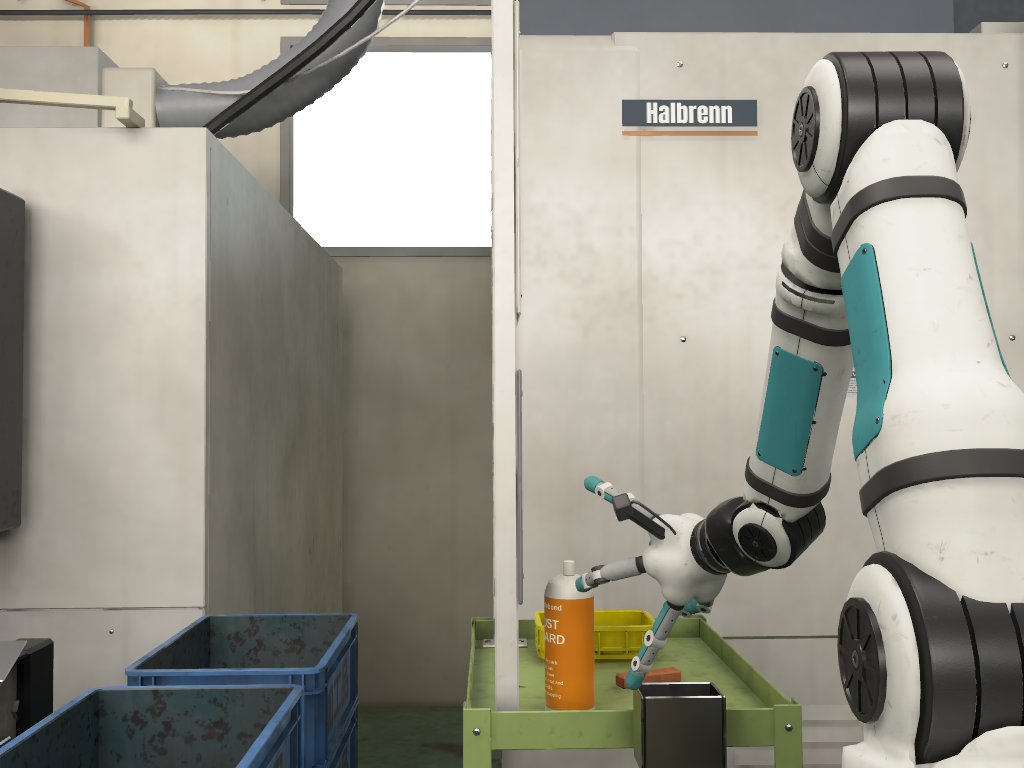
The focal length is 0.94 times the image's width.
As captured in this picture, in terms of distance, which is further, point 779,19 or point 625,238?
point 779,19

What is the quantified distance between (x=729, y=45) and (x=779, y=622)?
127.4 cm

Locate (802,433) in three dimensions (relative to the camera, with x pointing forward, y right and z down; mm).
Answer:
(832, 249, 42)

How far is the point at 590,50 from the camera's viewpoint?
2.141 metres

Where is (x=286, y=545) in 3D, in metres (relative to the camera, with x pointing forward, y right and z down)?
(2.973, -0.692, 0.495)

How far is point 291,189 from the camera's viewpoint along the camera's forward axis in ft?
14.534

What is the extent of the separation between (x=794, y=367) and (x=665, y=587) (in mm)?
321

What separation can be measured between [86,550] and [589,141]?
1.418 metres

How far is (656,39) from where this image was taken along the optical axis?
84.58 inches

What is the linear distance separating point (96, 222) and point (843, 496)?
5.742 ft

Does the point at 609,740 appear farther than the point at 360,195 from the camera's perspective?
No

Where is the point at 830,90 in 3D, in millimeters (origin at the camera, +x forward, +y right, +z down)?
(633, 208, -192)

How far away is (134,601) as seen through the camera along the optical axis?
211.2 centimetres

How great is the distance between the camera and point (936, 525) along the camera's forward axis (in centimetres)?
51.2

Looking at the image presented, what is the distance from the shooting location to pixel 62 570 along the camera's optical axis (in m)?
2.111

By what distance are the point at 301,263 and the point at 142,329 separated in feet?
3.741

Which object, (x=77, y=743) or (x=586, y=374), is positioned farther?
(x=586, y=374)

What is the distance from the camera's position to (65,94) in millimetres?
2090

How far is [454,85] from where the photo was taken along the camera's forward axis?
4.528 metres

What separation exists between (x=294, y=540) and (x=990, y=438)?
2788 millimetres

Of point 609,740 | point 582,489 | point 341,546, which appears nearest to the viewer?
point 609,740

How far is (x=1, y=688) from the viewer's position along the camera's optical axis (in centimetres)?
140.0

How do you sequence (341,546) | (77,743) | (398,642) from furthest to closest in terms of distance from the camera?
(398,642) > (341,546) > (77,743)
